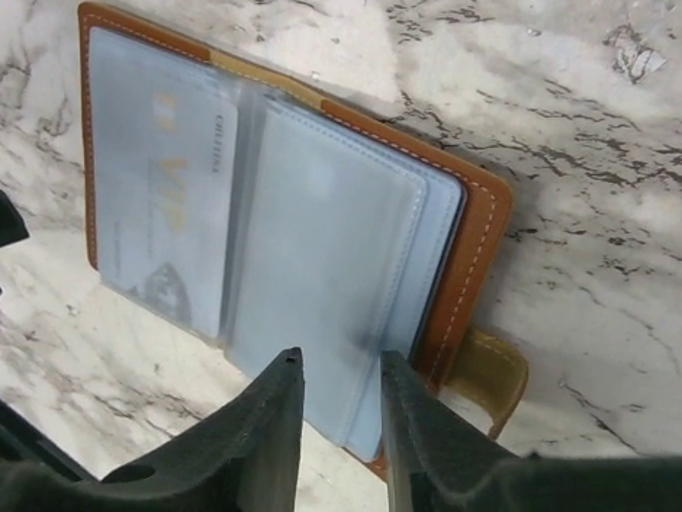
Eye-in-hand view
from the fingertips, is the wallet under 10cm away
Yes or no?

Yes

